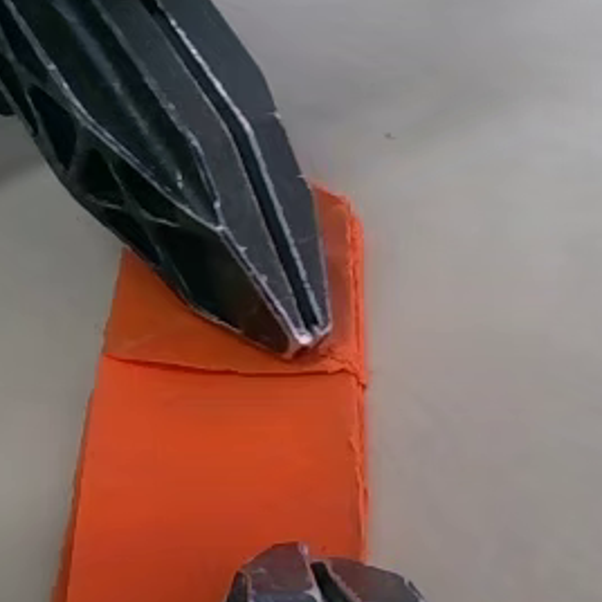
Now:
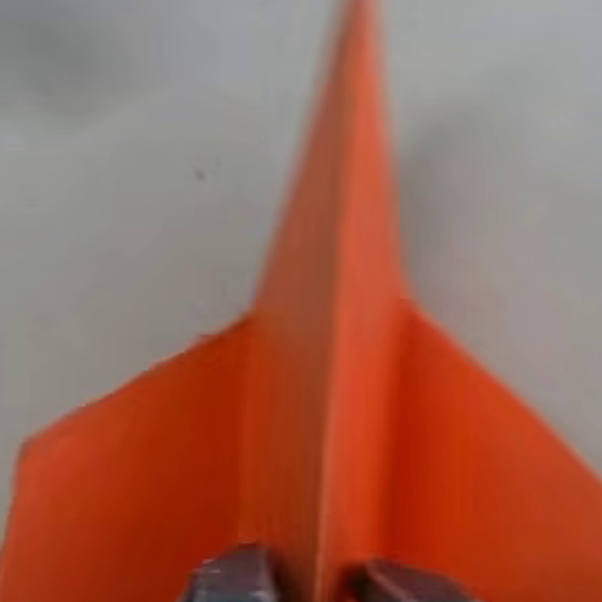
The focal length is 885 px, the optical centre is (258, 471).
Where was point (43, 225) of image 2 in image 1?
hidden
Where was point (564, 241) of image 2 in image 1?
out of view
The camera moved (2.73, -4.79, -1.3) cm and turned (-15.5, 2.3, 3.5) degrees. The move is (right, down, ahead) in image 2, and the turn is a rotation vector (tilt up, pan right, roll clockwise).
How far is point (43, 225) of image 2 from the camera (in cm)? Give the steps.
In image 1: hidden, so can't triangulate
Depth ≈ 15.0 cm
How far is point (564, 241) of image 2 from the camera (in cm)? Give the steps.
In image 1: out of view, so can't triangulate
Depth ≈ 14.4 cm
